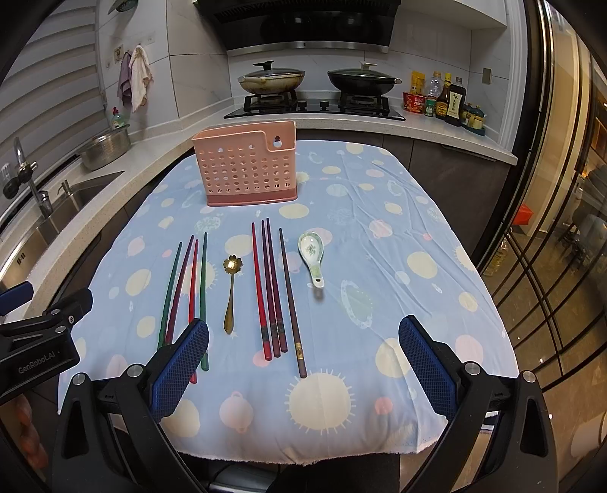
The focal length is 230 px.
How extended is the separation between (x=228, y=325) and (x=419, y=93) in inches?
55.63

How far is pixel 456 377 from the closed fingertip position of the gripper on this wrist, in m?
0.086

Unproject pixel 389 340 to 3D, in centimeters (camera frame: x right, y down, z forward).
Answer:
(9.7, 9.8, 24.4)

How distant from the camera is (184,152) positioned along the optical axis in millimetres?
662

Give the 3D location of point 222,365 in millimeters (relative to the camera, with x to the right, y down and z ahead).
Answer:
(-90, 120, 226)

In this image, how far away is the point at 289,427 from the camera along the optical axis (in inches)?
7.05

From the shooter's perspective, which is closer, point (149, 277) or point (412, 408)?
point (412, 408)

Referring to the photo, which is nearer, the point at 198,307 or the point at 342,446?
the point at 342,446

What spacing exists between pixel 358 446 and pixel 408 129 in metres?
0.894

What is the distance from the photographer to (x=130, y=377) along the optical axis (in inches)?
2.34

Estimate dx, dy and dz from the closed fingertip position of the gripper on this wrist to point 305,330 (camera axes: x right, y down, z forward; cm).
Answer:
(-0.1, 4.9, 13.0)

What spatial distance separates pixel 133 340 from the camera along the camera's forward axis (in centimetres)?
23.6

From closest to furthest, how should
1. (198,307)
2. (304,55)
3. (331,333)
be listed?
(331,333) < (198,307) < (304,55)

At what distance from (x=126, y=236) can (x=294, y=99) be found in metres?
1.035

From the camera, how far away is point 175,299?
0.286 meters

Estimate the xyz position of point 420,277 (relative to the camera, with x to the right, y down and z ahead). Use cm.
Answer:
(16.6, 3.2, 31.0)

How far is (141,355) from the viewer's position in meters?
0.223

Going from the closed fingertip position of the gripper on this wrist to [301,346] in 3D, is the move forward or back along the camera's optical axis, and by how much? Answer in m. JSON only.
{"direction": "forward", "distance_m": 0.116}

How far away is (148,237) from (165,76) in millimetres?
774

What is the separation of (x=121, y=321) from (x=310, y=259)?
0.973ft

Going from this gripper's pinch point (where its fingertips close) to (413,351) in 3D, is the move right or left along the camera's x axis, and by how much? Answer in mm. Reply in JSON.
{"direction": "right", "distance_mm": 48}

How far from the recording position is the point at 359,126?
28.78 inches

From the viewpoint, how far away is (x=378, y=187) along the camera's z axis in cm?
48.6

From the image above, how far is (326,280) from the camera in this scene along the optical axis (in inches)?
12.21

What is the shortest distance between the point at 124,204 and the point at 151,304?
34.6 centimetres

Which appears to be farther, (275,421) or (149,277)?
(149,277)

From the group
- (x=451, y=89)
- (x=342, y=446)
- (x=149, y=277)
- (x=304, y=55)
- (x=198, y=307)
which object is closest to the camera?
(x=342, y=446)
